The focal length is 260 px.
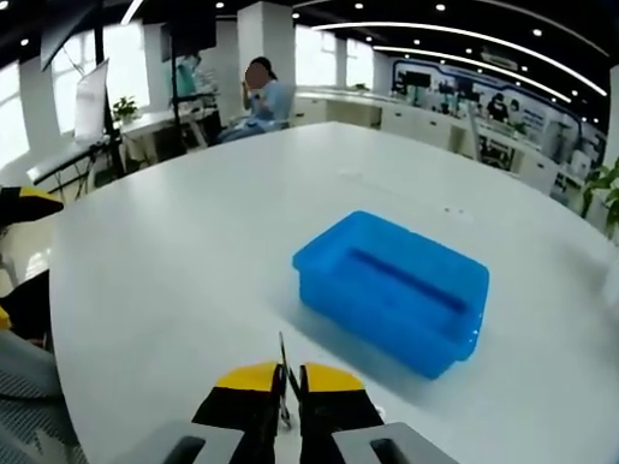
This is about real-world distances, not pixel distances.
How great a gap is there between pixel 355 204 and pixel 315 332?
25.4 cm

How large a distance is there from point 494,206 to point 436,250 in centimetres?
37.8

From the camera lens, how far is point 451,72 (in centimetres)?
415.0

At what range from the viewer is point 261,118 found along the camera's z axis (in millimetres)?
2046

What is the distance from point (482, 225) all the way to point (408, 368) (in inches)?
13.31

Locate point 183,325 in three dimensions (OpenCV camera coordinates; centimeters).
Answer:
(-11.9, 8.9, 20.8)

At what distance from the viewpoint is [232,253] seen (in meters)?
0.304

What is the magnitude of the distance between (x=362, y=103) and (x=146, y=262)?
3083mm

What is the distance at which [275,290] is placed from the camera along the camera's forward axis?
0.841 ft

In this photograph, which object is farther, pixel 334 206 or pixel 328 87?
pixel 328 87

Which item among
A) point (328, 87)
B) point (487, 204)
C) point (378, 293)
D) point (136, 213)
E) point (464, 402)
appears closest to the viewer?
point (464, 402)

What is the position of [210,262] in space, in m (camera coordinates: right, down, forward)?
(-0.117, 0.037, 0.285)

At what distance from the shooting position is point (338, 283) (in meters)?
0.198

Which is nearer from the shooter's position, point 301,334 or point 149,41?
point 301,334

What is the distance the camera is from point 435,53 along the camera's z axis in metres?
4.214

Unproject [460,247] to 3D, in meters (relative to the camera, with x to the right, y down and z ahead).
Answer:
(0.228, 0.021, 0.332)

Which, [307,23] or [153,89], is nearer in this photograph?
[153,89]

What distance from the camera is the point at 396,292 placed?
25.4cm

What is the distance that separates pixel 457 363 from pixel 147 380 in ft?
0.900

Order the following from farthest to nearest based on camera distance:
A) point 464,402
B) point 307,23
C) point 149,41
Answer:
point 307,23 → point 149,41 → point 464,402

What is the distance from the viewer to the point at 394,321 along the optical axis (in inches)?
6.75

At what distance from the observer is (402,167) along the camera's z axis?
1.983ft

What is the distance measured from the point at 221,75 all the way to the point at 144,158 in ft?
7.944
